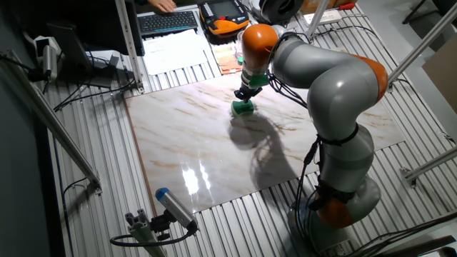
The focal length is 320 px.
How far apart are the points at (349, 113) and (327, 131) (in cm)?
7.4
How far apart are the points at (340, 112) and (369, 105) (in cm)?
8.5
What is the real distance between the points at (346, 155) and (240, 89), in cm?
59.5
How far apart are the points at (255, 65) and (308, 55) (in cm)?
26.4
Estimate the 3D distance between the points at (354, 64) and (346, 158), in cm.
24.8
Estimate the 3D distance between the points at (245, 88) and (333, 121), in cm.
57.1
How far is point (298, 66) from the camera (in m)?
0.904
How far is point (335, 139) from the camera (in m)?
0.835
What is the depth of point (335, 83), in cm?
76.8
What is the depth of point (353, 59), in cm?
82.9
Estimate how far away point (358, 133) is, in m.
0.836
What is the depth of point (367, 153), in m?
0.868
